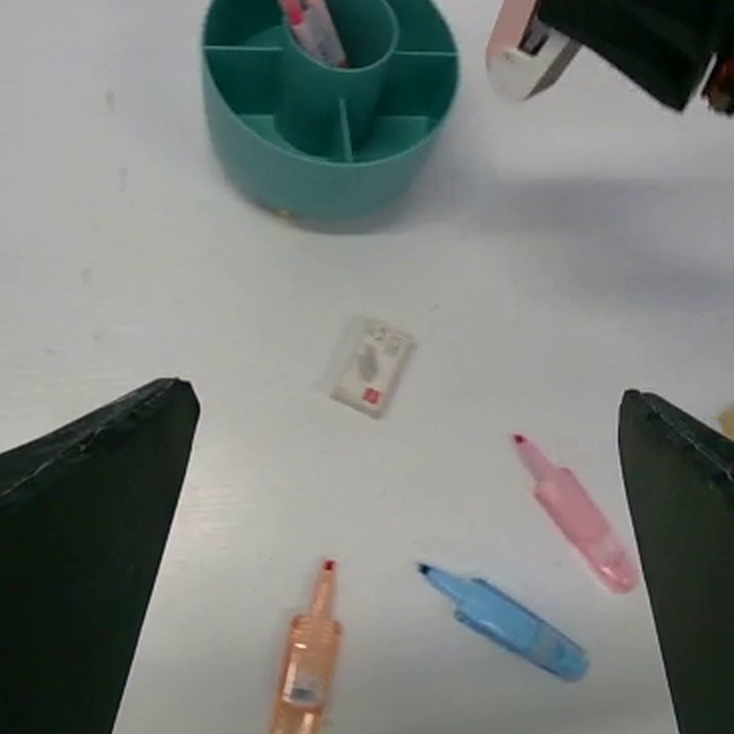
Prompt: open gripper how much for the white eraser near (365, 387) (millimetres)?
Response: 32 millimetres

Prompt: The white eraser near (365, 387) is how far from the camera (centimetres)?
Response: 47.4 centimetres

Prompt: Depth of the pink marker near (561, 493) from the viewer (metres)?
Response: 0.488 metres

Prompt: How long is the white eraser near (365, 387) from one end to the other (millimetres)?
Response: 55 millimetres

